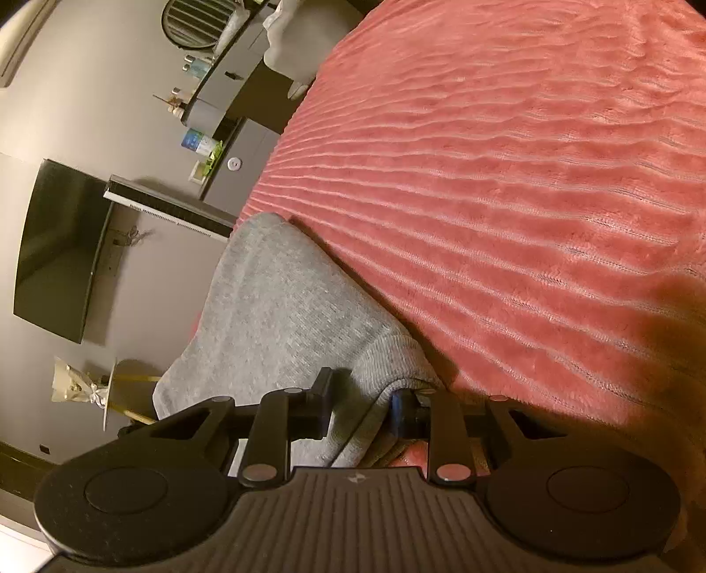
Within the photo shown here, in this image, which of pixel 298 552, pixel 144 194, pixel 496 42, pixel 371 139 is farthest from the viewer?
pixel 144 194

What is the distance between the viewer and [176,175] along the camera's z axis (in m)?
1.433

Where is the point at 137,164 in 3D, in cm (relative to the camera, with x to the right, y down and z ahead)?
(-112.4, -68.0, 131.6)

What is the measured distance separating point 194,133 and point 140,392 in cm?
163.7

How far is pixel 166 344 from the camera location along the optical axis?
1.822m

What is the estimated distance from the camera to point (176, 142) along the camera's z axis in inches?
53.50

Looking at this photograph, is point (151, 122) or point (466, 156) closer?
point (466, 156)

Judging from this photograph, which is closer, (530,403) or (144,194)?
(530,403)

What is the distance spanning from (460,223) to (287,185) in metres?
0.265

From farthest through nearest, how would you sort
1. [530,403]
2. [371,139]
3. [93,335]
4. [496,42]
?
[93,335]
[371,139]
[496,42]
[530,403]

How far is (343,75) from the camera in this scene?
0.355m

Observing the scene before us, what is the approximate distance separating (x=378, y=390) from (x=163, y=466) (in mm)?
78

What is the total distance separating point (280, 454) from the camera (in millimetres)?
63

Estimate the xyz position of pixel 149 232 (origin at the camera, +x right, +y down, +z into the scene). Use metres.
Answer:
(-1.159, -0.364, 1.558)

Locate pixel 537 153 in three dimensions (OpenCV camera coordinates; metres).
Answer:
(0.077, -0.061, 0.116)

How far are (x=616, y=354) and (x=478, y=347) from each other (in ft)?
0.176

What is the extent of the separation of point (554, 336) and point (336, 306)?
0.096m

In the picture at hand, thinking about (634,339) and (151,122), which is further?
(151,122)

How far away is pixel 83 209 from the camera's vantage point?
1.241 metres

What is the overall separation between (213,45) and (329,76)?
1.391 metres

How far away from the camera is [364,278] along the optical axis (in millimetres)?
188

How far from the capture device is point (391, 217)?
0.187 meters

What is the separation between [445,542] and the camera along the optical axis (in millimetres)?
40
